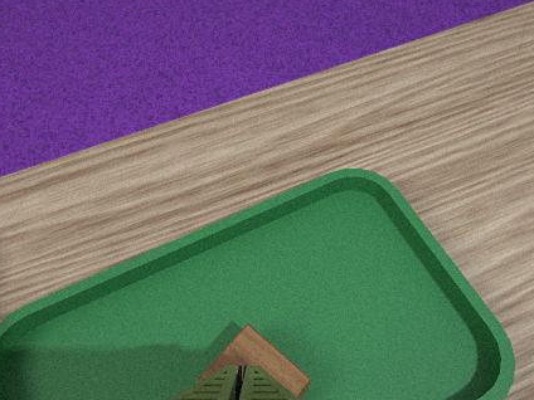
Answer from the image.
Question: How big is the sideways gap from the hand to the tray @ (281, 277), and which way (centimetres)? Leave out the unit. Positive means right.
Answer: +1.6

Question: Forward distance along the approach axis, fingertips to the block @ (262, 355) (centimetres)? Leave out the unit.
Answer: 6.4

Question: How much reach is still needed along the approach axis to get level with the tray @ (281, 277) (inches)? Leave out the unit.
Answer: 4.3

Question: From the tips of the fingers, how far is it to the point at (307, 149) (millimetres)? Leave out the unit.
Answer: 190

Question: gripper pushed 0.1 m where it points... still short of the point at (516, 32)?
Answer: yes

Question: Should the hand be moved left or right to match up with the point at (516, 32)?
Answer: right

